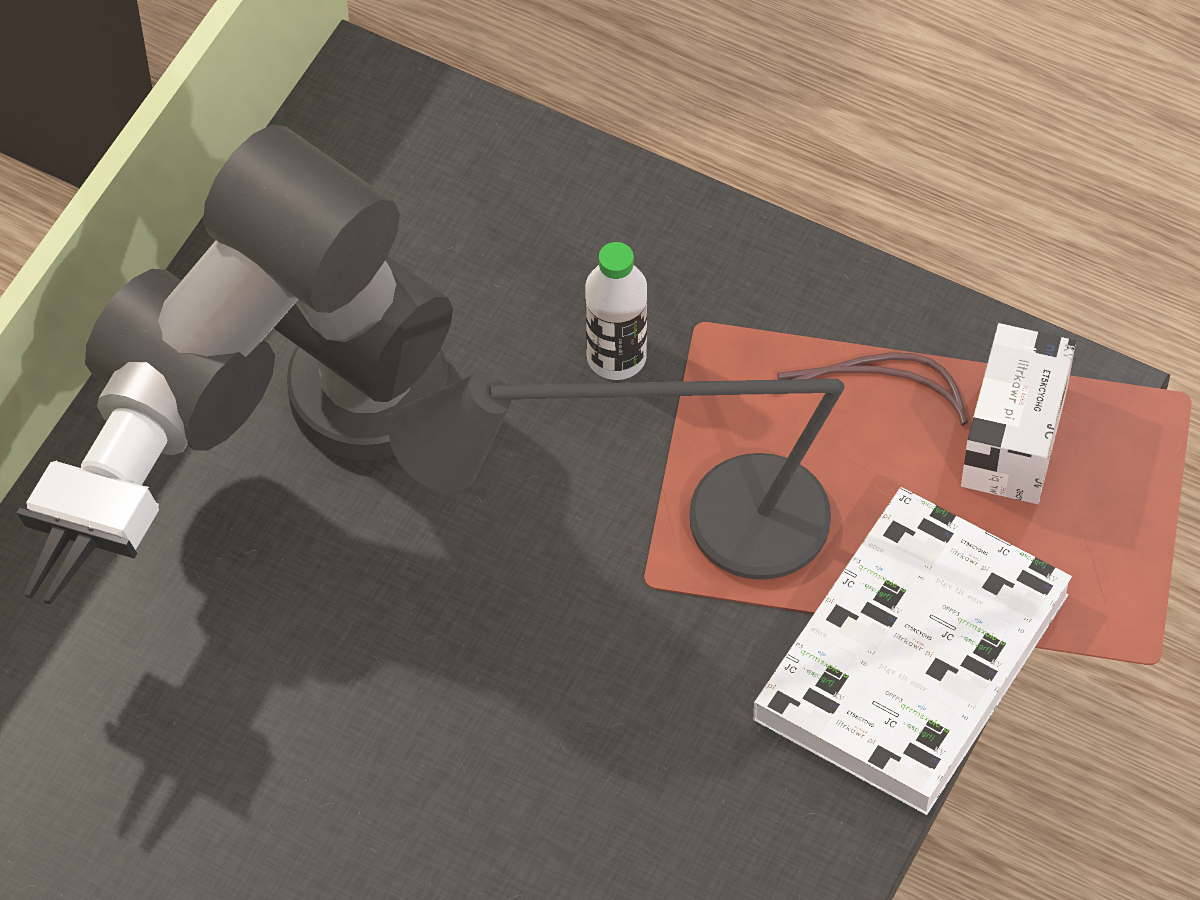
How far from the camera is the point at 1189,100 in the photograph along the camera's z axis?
4.601 metres

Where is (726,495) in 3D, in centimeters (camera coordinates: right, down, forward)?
(11.1, 4.0, 344.3)

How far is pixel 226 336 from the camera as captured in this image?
3.250m

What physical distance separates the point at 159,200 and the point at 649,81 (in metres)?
1.213

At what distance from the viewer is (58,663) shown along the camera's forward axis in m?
3.385

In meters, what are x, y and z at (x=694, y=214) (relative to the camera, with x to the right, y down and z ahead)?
(0.087, -0.218, 3.623)

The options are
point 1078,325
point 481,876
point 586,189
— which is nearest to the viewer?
point 481,876

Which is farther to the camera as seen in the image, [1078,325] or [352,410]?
[1078,325]

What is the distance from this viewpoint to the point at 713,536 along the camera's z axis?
342.2 cm

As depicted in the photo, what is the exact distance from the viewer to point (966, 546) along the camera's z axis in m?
3.397

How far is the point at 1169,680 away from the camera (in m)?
4.205

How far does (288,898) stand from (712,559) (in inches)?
18.81

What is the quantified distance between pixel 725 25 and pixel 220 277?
1.555m

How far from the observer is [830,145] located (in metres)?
4.571

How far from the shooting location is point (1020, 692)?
4198mm

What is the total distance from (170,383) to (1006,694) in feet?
4.135

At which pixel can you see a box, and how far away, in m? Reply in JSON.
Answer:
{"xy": [1018, 413], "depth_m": 3.411}

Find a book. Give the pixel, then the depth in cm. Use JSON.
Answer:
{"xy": [912, 650], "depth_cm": 334.5}

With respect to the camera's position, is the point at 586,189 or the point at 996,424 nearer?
the point at 996,424
